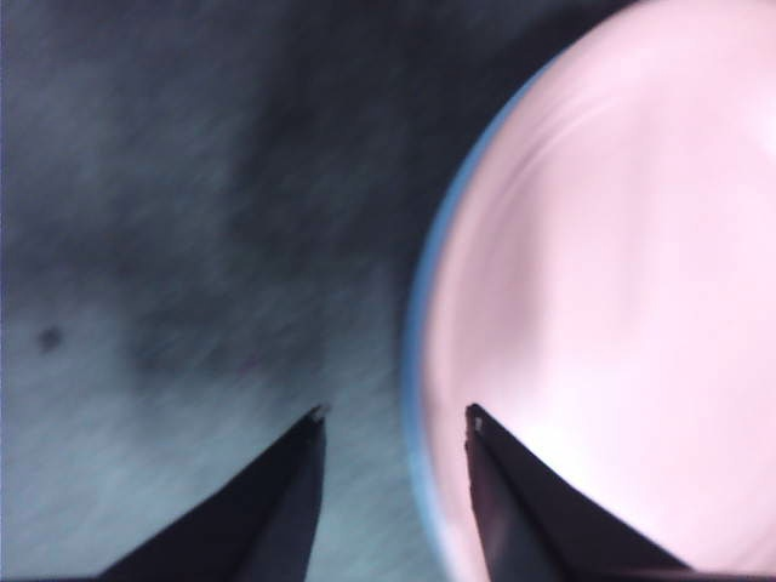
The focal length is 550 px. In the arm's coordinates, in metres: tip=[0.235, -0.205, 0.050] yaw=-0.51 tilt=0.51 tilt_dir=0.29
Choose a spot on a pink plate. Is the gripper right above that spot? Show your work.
Pink plate: at (602, 309)
Spot straight below the gripper: (364, 401)
Error right in the picture ~ 0.063 m
Error up in the picture ~ 0.024 m
Picture right, in the arm's axes = (cos(yaw), sin(yaw)) = (cos(-0.51), sin(-0.51)) = (0.873, -0.488)
Picture up, in the arm's axes = (-sin(yaw), cos(yaw)) = (0.488, 0.873)
Move = error right * picture right + error up * picture up = 0.063 * (0.873, -0.488) + 0.024 * (0.488, 0.873) = (0.067, -0.010) m
Goal = tip + move = (0.235, -0.205) + (0.067, -0.010) = (0.302, -0.215) m
Length of the move = sqrt(0.067**2 + (-0.010)**2) = 0.068 m
Lined up (within 0.02 m)? 0.068 >= 0.02, so no
